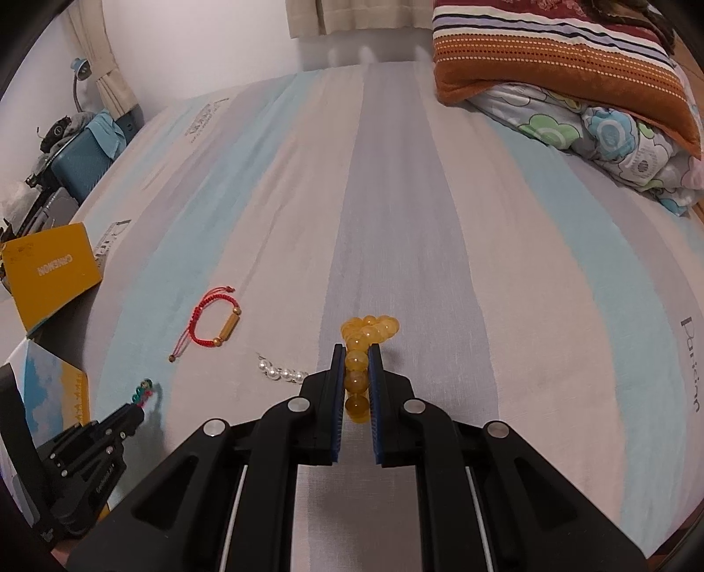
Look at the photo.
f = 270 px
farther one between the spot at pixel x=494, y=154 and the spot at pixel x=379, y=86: The spot at pixel x=379, y=86
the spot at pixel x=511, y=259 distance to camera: 26.8 cm
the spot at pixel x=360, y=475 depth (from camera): 16.8 cm
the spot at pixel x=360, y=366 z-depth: 11.5 cm
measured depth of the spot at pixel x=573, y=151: 42.3 cm
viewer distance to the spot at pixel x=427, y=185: 35.4 cm
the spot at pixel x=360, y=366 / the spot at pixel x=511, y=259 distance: 23.7 cm
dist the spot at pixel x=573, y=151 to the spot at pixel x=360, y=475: 72.4 cm
